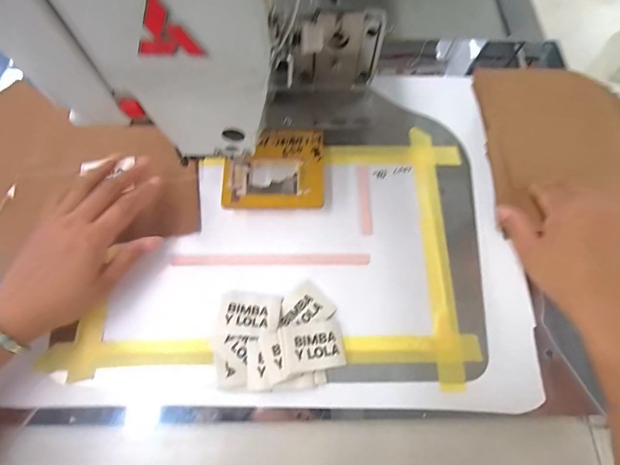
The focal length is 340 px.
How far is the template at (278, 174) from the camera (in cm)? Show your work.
Edges: (223, 172), (324, 172)
Real span ≈ 10.9 cm
Apparent span = 324 − 223 = 101 px
Distance from the camera = focal length × real span ÷ apparent span = 340 × 10.9 ÷ 101 = 36.7 cm
